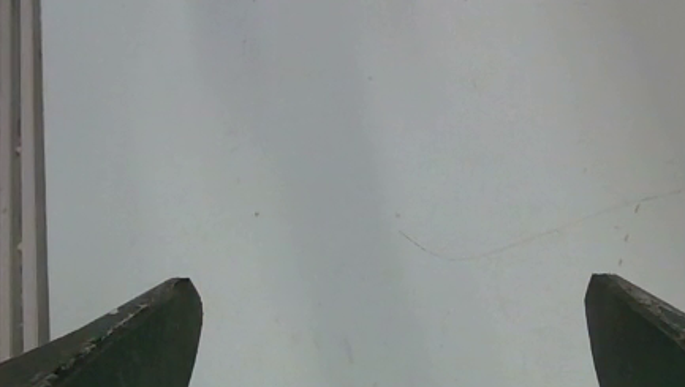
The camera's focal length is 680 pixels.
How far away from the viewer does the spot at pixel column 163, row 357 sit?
Maybe 0.131m.
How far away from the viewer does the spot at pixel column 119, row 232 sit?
Maybe 0.453m.
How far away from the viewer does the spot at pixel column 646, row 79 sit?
Maybe 0.410m.
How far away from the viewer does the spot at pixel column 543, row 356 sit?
Maybe 0.366m.
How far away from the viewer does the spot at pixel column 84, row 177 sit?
Maybe 0.474m.
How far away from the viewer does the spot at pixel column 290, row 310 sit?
Maybe 0.409m.
